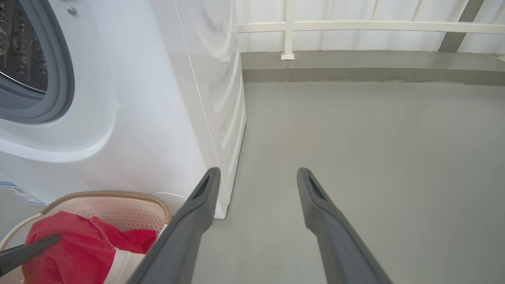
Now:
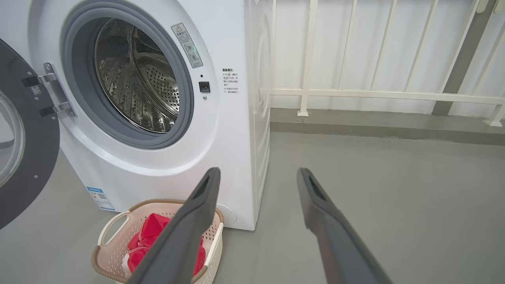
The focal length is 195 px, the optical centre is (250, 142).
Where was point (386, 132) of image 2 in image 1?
[387, 75]
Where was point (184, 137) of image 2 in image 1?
[76, 98]
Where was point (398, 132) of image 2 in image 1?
[402, 74]
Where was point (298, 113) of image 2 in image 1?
[282, 56]
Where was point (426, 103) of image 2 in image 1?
[434, 37]
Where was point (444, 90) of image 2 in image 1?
[460, 18]
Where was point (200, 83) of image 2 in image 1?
out of view
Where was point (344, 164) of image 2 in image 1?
[339, 117]
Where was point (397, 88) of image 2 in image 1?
[404, 16]
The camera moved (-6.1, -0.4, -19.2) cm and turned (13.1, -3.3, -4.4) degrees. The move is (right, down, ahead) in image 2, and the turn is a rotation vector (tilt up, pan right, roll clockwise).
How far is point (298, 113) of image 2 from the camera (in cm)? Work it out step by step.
Same point in image 1: (282, 56)
Lens distortion: small
Corrected for the turn = (282, 56) rotated by (-13.1, 3.3, 4.4) degrees = (296, 107)
Shift in y = 107 - 113 = -6 px, too small to triangulate
Depth ≈ 120.3 cm
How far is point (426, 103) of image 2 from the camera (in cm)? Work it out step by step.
Same point in image 1: (434, 37)
Lens distortion: too large to triangulate
Depth ≈ 118.8 cm
